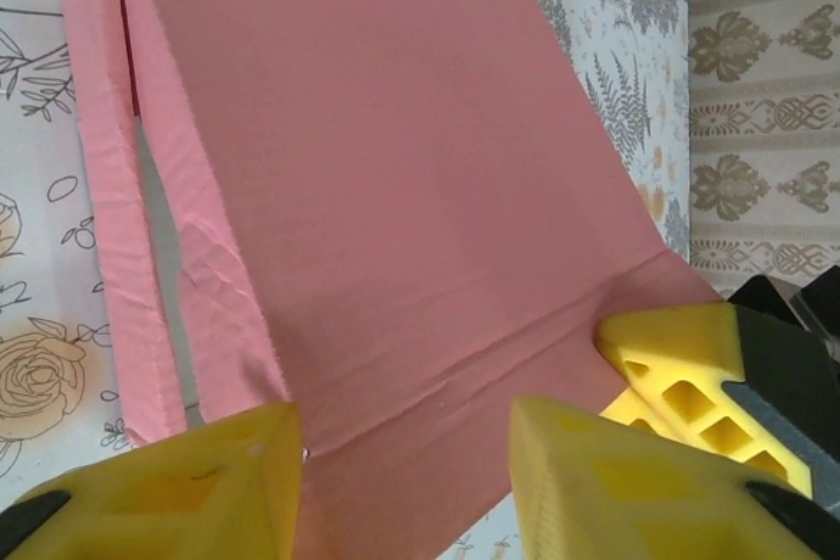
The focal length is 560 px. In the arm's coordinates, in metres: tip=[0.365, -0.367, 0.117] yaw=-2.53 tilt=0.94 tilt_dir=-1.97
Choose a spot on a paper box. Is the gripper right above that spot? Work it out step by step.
Paper box: at (391, 164)
Going straight down, the gripper lands at: (335, 405)
Offset right in the picture ~ 0.037 m
Offset up in the picture ~ 0.049 m
Picture right, in the arm's axes = (cos(yaw), sin(yaw)) = (cos(-2.53), sin(-2.53)) = (-0.819, -0.574)
Picture up, in the arm's axes = (-sin(yaw), cos(yaw)) = (0.574, -0.819)
Move = offset right * picture right + offset up * picture up = 0.037 * (-0.819, -0.574) + 0.049 * (0.574, -0.819) = (-0.002, -0.061) m
New position = tip + move = (0.365, -0.367) + (-0.002, -0.061) = (0.363, -0.428) m
Length of the move = sqrt((-0.002)**2 + (-0.061)**2) = 0.061 m
Lined up (within 0.02 m)? 0.061 >= 0.02, so no
